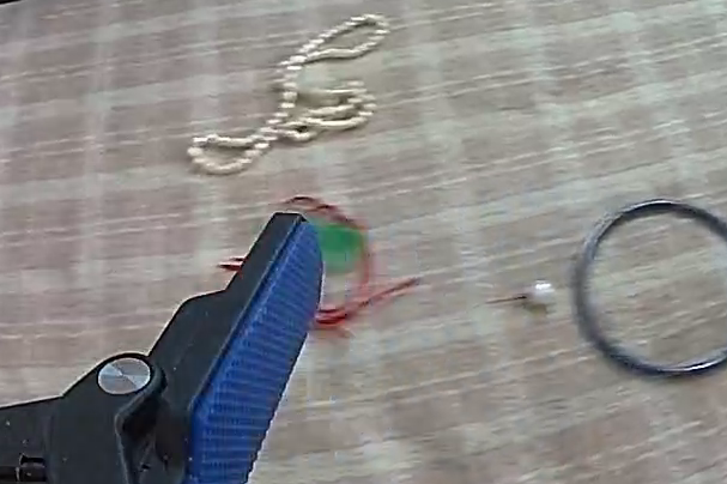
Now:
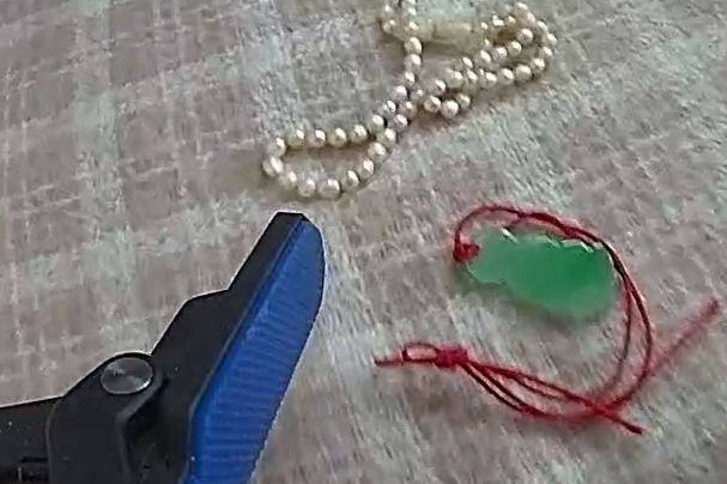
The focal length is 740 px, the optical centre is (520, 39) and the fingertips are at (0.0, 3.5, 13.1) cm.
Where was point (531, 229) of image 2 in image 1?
[324, 215]
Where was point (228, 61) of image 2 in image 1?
[182, 85]
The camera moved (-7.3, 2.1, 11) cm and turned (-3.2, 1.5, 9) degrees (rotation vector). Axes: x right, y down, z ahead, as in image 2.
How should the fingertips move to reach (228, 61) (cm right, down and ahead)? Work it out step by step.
In image 1: (182, 85)
Lens distortion: too large to triangulate
Depth by eye ≈ 18.1 cm
Right of the camera ≈ -7.6 cm
Down from the camera ≈ 0.6 cm
From the fingertips = (right, down, depth) − fingertips = (-7.6, 0.6, 18.1) − (0.0, 3.5, 13.1) = (-7.6, -2.9, 5.0) cm
Between the fingers? no
